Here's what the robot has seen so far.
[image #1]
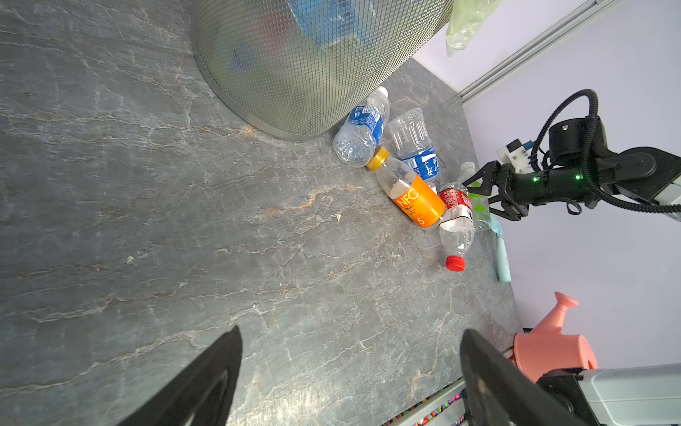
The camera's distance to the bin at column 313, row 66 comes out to 22.7 cm.
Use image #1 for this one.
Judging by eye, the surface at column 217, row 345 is 8.3 cm from the camera.
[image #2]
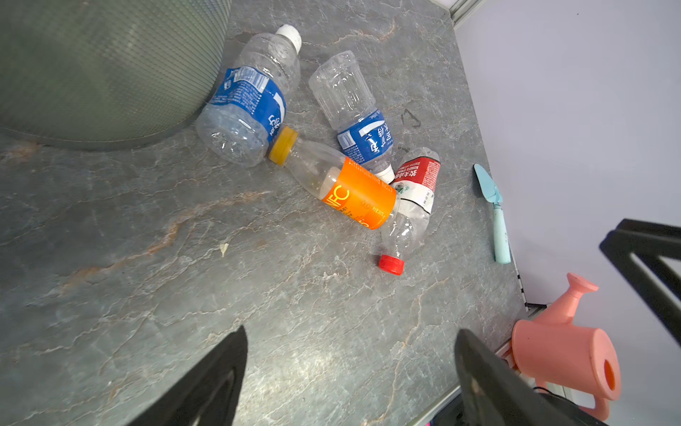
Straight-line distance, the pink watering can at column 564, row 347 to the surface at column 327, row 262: 42.2 cm.
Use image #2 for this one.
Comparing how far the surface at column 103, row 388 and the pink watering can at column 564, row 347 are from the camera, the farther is the pink watering can at column 564, row 347.
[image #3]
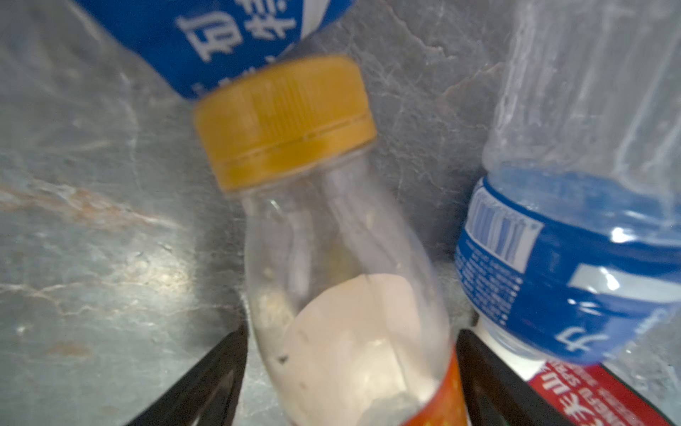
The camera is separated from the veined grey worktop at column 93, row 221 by 7.9 cm.
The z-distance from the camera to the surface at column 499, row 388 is 6.8 cm.
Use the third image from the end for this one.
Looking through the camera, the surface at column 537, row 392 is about 6.4 cm away.
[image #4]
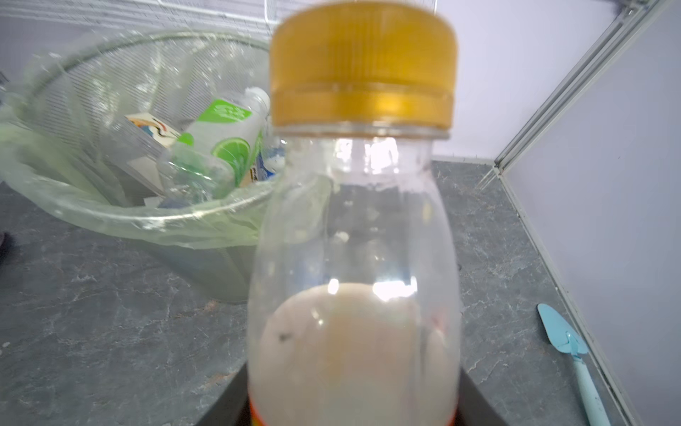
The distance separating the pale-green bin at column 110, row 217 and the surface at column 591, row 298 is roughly 80.6 cm.
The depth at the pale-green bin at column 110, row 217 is 15.8 cm.
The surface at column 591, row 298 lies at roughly 52.5 cm from the camera.
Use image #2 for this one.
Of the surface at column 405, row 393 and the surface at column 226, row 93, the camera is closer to the surface at column 226, row 93.
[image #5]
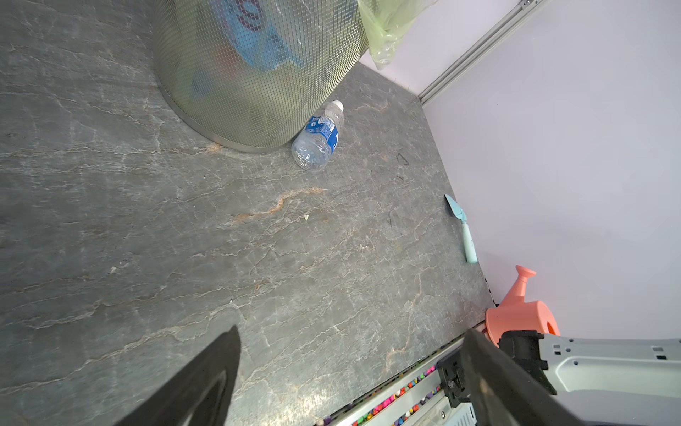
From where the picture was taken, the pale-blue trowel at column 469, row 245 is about 65.3 cm away.
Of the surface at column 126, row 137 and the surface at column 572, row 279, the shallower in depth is the surface at column 126, row 137.
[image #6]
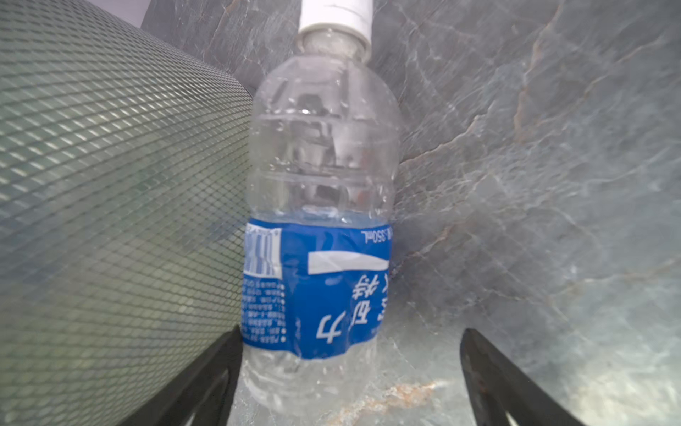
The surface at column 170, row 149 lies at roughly 10.4 cm from the camera.
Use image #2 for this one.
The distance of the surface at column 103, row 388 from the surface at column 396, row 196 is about 31.5 cm.
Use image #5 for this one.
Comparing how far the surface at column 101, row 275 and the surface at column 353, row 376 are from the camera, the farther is the surface at column 353, row 376.
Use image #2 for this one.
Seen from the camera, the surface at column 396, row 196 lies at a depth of 31.0 cm.
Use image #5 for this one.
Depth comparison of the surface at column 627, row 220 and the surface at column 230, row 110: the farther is the surface at column 627, row 220.
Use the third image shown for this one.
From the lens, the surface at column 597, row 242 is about 6.8 cm away.
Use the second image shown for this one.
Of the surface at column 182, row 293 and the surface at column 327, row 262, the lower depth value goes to the surface at column 182, row 293.
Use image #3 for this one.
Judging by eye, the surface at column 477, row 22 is 9.7 cm from the camera.
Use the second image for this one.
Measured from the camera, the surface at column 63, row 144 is 19.2 cm away.
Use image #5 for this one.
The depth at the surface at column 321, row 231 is 39.4 cm.
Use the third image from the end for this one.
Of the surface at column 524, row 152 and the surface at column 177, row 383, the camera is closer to the surface at column 177, row 383.
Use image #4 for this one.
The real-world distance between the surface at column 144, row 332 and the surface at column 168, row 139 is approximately 28.6 cm.
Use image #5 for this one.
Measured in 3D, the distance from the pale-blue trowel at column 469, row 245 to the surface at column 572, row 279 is 24.9 cm.
